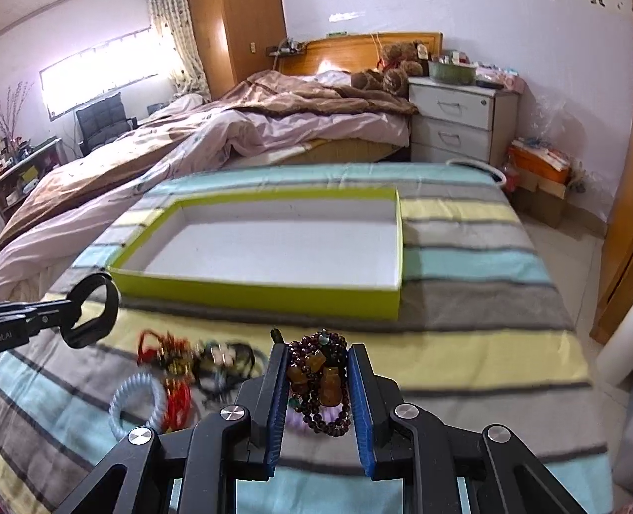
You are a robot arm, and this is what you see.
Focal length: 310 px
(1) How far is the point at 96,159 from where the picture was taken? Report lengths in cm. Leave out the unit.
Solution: 131.6
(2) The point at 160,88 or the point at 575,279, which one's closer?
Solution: point at 575,279
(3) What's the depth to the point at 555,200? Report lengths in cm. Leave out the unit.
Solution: 106.2
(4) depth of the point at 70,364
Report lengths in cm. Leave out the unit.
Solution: 20.4
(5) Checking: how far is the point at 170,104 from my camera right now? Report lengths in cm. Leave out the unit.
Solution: 240.1
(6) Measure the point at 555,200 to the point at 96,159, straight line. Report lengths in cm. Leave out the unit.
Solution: 232.3
